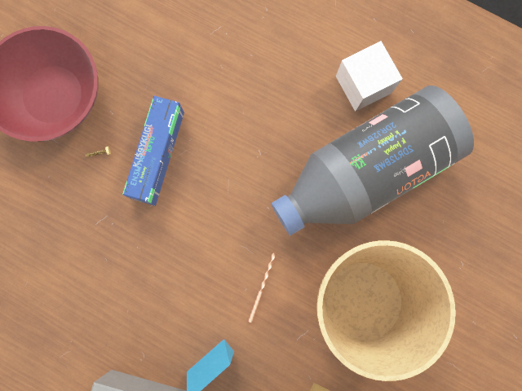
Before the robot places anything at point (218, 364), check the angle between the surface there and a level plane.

77 degrees.

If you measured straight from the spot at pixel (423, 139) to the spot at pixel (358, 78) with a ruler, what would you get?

3.0 in.

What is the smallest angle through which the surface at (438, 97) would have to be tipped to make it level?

33 degrees.

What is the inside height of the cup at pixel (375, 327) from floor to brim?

3.2 in.

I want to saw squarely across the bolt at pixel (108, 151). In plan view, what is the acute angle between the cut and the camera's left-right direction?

78 degrees.

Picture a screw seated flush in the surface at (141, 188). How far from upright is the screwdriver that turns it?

0 degrees.

